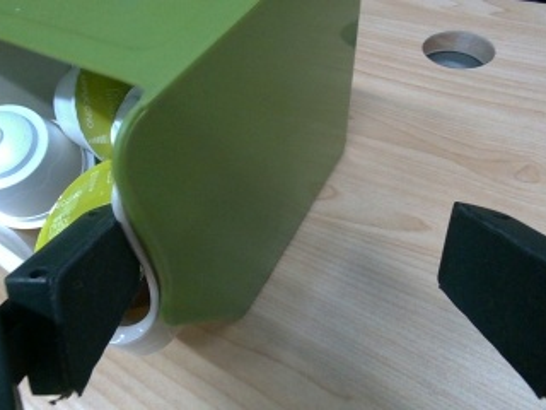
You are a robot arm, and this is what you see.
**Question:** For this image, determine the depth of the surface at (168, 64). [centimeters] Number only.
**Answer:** 7.7

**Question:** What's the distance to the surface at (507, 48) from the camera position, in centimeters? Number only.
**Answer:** 28.0

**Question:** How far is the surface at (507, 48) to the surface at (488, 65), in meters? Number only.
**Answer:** 0.027

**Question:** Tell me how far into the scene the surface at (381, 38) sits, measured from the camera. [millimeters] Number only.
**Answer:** 301

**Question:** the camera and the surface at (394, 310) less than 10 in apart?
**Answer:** Yes

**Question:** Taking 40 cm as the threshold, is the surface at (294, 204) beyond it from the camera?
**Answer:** No

